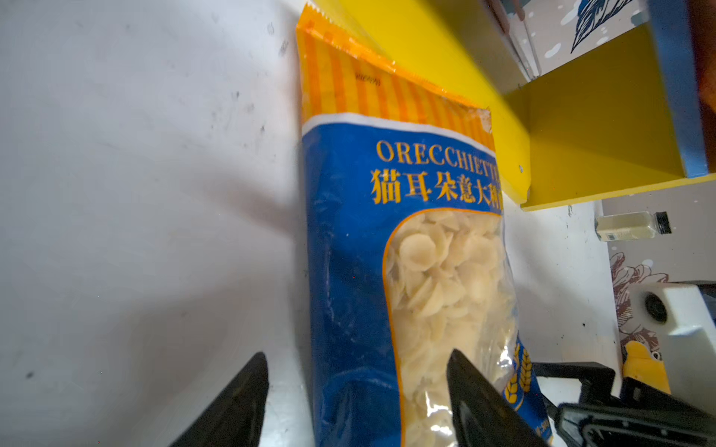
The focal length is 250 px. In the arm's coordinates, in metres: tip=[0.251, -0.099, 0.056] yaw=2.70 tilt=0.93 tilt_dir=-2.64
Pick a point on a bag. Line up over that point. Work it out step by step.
Bag: pixel (348, 251)
Going straight down, the gripper lands at: (340, 354)
Error right in the image ≈ 0.003 m
Error up in the image ≈ 0.040 m
Image right, in the arm's axes = (cos(yaw), sin(yaw)) = (cos(2.70), sin(2.70)) = (-0.904, 0.427)
Image up, in the arm's axes = (-sin(yaw), cos(yaw)) = (-0.427, -0.904)
Move = error right × image right + error up × image up = 0.003 × (-0.904, 0.427) + 0.040 × (-0.427, -0.904) = (-0.020, -0.035) m
Target = tip + move = (0.251, -0.099) + (-0.020, -0.035) = (0.231, -0.134) m
Length of the move = √((-0.020)² + (-0.035)²) = 0.040 m
Lined up to begin with (within 0.02 m)? 0.040 ≥ 0.02, so no
